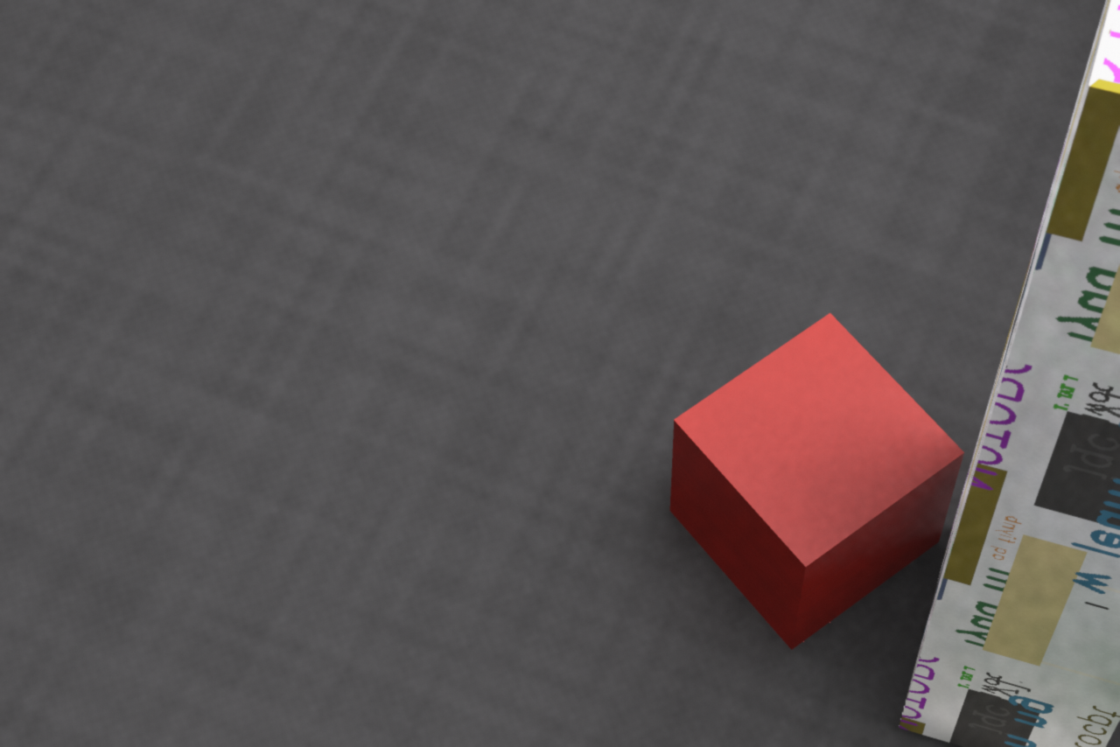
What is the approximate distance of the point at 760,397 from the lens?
1.422 ft

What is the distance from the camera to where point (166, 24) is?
0.531 metres

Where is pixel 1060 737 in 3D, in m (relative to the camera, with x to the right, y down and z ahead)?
(0.092, 0.067, 0.418)

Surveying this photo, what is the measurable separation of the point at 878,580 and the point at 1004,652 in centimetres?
5.9

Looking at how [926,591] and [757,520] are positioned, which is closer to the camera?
[757,520]

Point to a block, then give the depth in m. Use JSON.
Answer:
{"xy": [811, 479], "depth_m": 0.425}

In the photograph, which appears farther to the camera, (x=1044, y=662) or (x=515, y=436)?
(x=515, y=436)

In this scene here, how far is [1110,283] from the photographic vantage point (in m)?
0.293

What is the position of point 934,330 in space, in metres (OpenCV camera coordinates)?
(0.080, -0.009, 0.485)

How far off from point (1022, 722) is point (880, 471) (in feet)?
0.173

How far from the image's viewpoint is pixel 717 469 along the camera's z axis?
42.7cm

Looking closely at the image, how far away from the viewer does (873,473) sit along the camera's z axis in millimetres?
425

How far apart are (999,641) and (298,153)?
0.204 metres

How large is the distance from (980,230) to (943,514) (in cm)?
7.9

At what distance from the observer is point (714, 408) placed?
1.419 ft

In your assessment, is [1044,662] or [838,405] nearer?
[1044,662]

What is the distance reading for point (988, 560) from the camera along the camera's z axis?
36.8 centimetres

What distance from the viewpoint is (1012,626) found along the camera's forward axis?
1.266 feet
